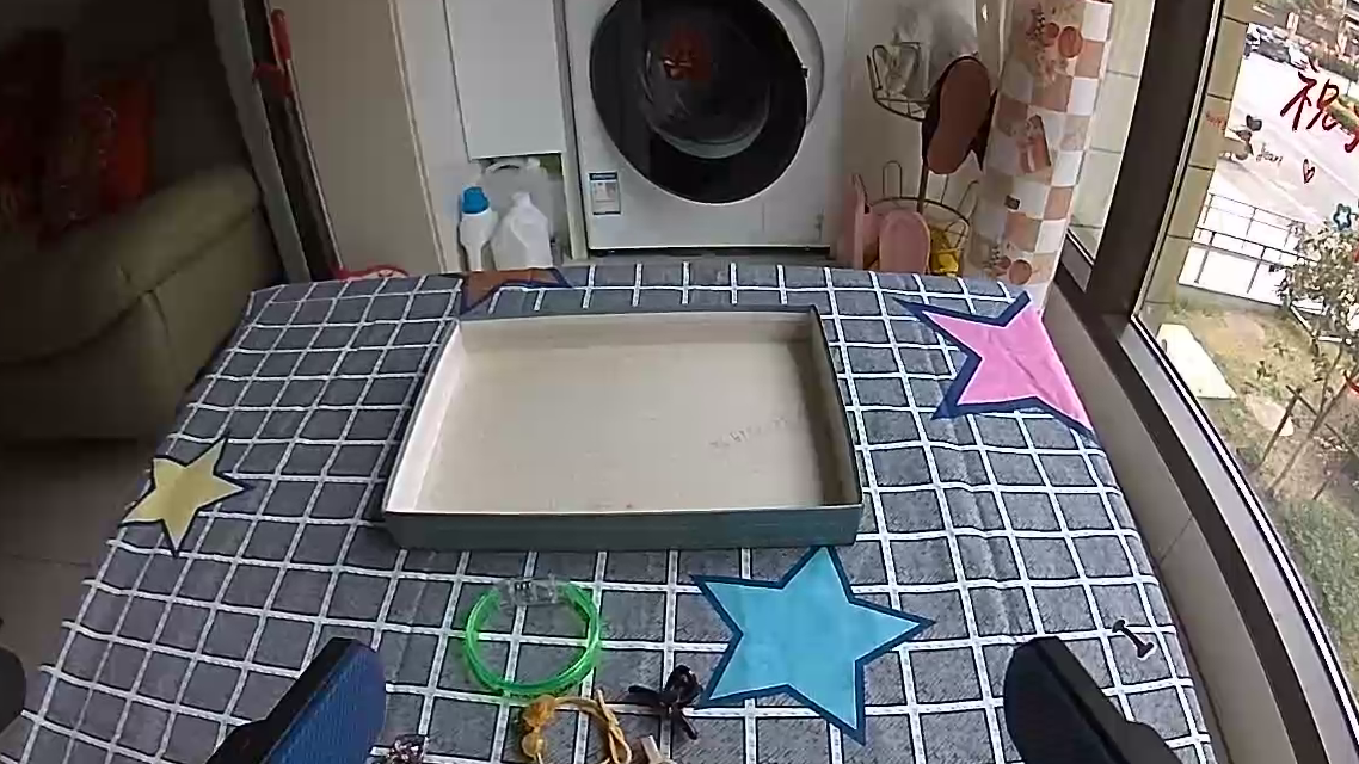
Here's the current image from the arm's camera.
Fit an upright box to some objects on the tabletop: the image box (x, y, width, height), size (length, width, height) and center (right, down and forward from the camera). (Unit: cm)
- shallow rectangular box: [381, 308, 482, 241], [30.9, 22.6, 3.5], [-3.8, 2.2, 50.6] cm

